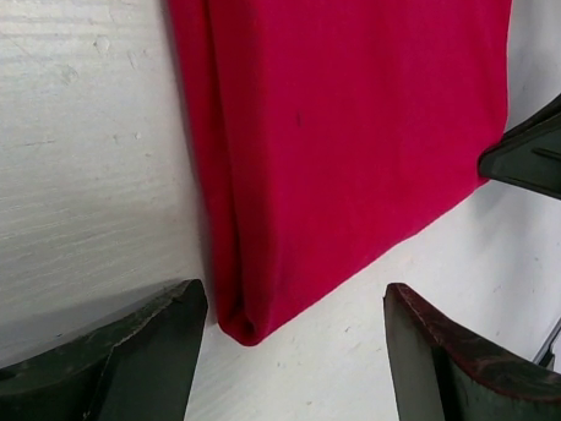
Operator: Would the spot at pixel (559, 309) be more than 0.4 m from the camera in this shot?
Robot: yes
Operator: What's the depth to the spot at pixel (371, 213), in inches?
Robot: 7.7 in
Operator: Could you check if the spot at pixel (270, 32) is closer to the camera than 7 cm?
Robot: no
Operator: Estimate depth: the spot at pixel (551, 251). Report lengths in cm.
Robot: 50.7 cm
